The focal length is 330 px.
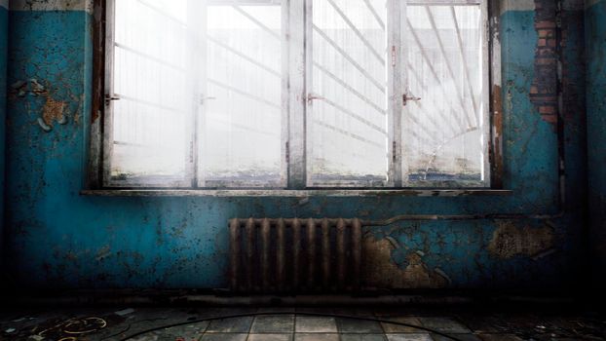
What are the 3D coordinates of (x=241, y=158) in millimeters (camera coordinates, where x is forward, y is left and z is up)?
(2623, 487, 96)

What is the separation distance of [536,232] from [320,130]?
1793 mm

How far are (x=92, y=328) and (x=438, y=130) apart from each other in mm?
2773

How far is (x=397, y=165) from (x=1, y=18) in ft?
10.2

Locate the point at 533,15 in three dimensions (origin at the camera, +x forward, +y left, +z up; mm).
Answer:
(2529, -1749, 1180)

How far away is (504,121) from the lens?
2.54 metres

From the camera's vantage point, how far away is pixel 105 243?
2.48 meters

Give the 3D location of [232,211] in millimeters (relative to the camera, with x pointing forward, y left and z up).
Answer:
(2506, 531, -311)

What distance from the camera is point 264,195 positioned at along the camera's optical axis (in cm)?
250

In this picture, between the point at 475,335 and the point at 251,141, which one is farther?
the point at 251,141

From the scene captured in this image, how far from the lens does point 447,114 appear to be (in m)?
2.64

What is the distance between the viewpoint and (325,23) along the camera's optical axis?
8.70 ft

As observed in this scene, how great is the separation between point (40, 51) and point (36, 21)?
0.22 m

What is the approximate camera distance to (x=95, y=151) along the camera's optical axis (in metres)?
2.56

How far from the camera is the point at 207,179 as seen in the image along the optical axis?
8.59 feet

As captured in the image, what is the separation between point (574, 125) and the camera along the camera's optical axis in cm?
251

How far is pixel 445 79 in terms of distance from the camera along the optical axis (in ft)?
8.68

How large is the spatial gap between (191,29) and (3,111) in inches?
58.8

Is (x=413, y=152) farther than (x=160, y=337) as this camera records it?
Yes

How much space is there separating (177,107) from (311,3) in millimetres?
1342
